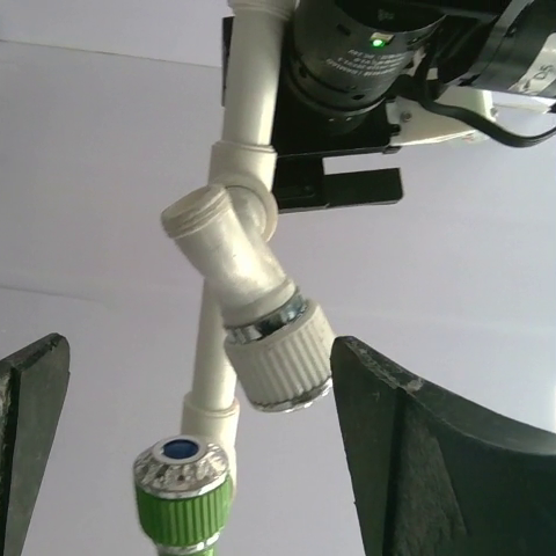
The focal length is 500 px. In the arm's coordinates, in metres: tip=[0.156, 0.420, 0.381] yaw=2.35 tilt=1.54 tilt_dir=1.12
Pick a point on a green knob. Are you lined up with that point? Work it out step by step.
Green knob: at (184, 487)
Going straight down, the gripper lands: left of the image
Offset right in the image ≈ -0.069 m (as if seen from straight overhead; perspective puts the point's pixel right of the landing spot)
Offset up in the image ≈ -0.003 m
Image right, in the arm's axes = (cos(yaw), sin(yaw)) = (cos(2.35), sin(2.35)) = (-0.703, 0.711)
Image up, in the arm's axes = (-sin(yaw), cos(yaw)) = (-0.711, -0.703)
Move = offset right · image right + offset up · image up = -0.069 · (-0.703, 0.711) + (-0.003) · (-0.711, -0.703) = (0.051, -0.047) m
Target = tip + move = (0.156, 0.420) + (0.051, -0.047) = (0.207, 0.373) m
Length of the move = √(0.051² + (-0.047)²) = 0.069 m
Lined up (within 0.02 m)? 0.069 ≥ 0.02, so no
